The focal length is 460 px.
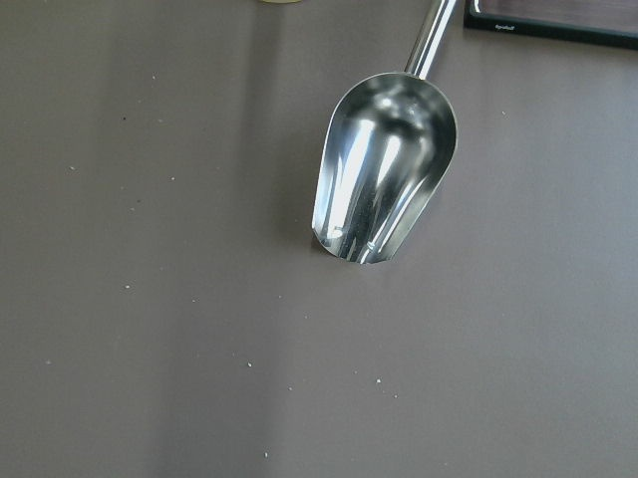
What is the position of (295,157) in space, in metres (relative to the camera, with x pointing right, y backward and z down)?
(-0.021, -0.389, -0.067)

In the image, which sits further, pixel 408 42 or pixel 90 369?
pixel 408 42

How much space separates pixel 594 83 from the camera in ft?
1.297

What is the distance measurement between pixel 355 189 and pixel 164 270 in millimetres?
168

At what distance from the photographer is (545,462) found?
0.357 meters

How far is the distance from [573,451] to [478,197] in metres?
0.213

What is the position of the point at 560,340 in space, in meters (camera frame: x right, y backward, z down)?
(0.193, -0.369, 0.082)

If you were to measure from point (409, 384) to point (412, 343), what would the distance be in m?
0.033

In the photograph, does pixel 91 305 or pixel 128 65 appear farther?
pixel 128 65

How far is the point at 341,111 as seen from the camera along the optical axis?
1.155 ft

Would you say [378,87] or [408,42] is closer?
[378,87]

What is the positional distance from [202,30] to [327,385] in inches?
12.63

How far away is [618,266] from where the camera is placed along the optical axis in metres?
0.376

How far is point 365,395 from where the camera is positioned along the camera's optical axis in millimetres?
364

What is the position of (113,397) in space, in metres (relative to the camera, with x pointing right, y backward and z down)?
(-0.164, -0.365, 0.127)

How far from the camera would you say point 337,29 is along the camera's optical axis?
0.403 meters

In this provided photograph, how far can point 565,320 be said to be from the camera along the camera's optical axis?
371mm

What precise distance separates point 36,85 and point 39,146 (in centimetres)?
5.6

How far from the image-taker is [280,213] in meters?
0.383

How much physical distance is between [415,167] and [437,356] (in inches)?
5.95

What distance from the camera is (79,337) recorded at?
371mm
